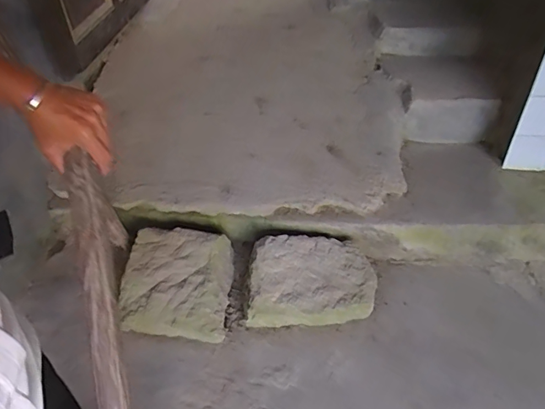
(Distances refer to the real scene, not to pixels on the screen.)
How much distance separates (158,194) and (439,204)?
0.972 metres

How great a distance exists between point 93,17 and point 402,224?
54.54 inches

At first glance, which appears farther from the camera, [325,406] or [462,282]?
[462,282]

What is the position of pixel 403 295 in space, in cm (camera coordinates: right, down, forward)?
(43.0, 29.6, 141.9)

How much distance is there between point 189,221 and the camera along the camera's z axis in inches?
58.18

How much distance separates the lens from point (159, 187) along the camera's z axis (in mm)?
1537

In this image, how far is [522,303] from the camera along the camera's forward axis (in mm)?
1403

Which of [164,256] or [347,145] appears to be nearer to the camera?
[164,256]

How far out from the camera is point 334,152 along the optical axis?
158.0 centimetres

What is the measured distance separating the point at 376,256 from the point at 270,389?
58.6cm

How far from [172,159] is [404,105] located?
3.210ft

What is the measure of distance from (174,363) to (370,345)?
57.7 centimetres

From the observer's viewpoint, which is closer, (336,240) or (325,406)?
(325,406)

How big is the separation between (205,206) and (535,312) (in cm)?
112.6

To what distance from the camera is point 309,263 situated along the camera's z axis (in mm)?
1367

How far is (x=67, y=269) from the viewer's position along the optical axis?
1.589 m

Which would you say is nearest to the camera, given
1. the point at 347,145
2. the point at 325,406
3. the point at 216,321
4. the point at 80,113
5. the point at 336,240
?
the point at 80,113

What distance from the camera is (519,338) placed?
1.314 metres

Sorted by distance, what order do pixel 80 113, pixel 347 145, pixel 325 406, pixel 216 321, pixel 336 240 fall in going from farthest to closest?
pixel 347 145 > pixel 336 240 > pixel 216 321 > pixel 325 406 > pixel 80 113

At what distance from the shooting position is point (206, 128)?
6.087ft

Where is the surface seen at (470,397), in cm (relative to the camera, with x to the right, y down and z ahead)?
(53.3, 52.0, 116.8)

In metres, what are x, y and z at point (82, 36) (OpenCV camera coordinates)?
(-0.693, -0.615, 1.584)

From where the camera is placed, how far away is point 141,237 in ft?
4.737
